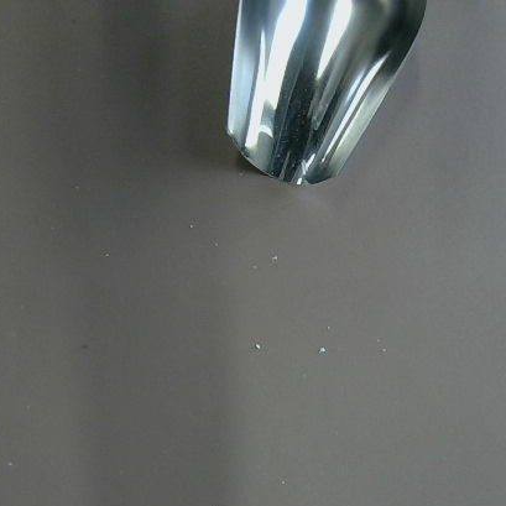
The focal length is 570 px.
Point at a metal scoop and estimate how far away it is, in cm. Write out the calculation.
Position in the image: (316, 87)
Edges: (229, 92), (387, 92)
Span in pixels = 387 - 229 = 158 px
True span: about 8.8 cm
Distance from the camera = focal length * true span / span in pixels = 570 * 8.8 / 158 = 31.7 cm
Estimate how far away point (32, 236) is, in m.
0.346
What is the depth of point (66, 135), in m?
0.341
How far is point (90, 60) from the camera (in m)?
0.338
